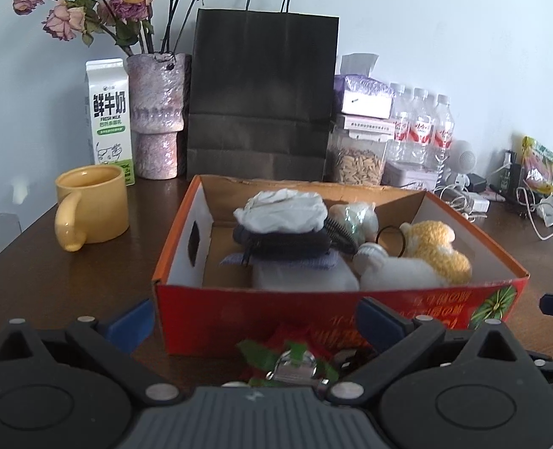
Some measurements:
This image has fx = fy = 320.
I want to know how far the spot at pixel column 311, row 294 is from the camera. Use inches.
Estimated at 7.7 in.

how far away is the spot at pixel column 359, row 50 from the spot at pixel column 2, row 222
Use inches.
Around 42.5 in, point to point.

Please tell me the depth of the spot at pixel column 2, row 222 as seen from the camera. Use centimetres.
69.4 cm.

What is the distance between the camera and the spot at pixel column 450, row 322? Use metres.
The spot at pixel column 450, row 322 sits about 0.234 m away.

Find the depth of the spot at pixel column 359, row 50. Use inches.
It's 23.1 in away.

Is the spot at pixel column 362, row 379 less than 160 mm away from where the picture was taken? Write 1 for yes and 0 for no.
1

